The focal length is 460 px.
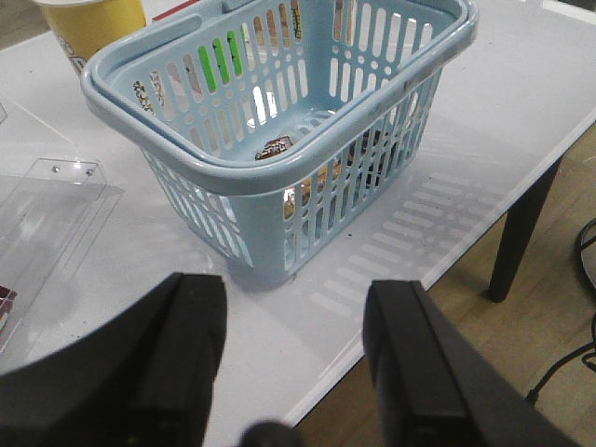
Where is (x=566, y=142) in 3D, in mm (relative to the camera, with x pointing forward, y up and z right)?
(557, 72, 324)

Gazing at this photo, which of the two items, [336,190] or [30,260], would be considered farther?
[30,260]

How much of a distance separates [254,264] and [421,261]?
16.6 cm

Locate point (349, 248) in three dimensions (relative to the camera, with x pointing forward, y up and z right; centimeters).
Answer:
(46.8, -4.7, 5.2)

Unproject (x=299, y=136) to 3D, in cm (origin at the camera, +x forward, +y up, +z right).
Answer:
(58.2, 8.5, 0.1)

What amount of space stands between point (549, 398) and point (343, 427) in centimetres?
49.8

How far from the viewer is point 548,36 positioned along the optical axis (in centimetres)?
71.6

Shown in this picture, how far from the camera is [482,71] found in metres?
0.666

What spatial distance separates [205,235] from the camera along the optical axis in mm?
462

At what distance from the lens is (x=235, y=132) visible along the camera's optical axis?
0.536m

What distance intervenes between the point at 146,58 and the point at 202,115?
8.9 centimetres

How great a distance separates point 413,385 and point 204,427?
0.145 ft

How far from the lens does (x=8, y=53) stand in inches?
30.83

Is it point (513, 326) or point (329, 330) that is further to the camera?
point (513, 326)

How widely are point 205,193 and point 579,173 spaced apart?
1579 millimetres

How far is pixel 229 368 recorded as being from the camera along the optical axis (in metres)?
0.391

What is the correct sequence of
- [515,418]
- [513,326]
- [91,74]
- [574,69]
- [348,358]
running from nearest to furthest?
[515,418] < [91,74] < [348,358] < [574,69] < [513,326]

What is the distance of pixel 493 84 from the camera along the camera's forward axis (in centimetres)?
64.4

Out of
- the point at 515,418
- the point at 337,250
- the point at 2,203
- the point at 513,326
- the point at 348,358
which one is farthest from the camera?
the point at 513,326

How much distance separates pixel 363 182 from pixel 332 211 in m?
0.042

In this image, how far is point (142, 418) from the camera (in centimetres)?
7.5

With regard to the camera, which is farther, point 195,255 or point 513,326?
point 513,326

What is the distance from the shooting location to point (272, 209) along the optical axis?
33.8 centimetres
